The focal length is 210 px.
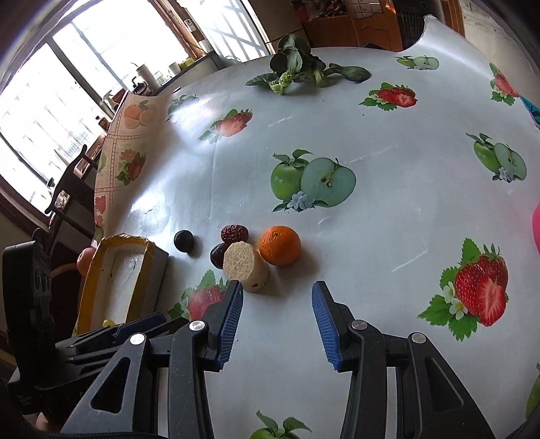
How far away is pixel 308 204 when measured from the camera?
203mm

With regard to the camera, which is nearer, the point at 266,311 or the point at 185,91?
the point at 266,311

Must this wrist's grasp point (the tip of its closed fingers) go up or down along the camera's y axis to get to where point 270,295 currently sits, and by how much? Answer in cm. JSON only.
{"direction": "down", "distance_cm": 2.0}

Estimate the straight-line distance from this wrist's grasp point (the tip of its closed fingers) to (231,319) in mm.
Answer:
46

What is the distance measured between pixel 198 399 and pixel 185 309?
7.26 inches

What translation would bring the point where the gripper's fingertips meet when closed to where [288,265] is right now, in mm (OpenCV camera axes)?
(11, -7, 55)

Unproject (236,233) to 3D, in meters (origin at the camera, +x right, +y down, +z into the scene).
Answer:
(-0.039, 0.001, 0.206)

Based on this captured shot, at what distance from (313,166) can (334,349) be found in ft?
0.614

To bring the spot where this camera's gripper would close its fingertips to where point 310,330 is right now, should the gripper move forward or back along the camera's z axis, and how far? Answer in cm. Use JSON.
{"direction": "forward", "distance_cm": 1.9}

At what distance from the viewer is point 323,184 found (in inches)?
8.06

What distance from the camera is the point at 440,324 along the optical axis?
4.11 inches

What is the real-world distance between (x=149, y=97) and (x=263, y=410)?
0.620m

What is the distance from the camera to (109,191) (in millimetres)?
360

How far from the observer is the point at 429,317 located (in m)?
0.111

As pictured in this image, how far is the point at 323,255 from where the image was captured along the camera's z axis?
0.576 ft

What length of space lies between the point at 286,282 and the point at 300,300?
21 millimetres

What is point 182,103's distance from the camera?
0.372 meters

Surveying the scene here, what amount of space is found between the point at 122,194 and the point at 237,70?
368mm

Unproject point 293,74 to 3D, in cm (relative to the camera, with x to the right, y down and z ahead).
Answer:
(2.9, -25.1, 26.1)

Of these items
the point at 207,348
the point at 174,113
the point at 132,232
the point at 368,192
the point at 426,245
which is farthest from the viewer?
the point at 174,113

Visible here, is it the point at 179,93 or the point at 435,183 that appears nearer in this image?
the point at 435,183

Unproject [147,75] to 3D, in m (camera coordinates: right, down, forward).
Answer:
(-0.877, -1.078, 0.921)

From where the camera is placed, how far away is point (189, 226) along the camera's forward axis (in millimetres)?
258

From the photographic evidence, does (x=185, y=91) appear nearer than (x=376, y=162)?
No

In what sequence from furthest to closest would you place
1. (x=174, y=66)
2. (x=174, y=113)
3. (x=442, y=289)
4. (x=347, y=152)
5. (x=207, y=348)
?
(x=174, y=66) > (x=174, y=113) > (x=347, y=152) > (x=442, y=289) > (x=207, y=348)

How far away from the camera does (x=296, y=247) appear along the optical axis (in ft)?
0.562
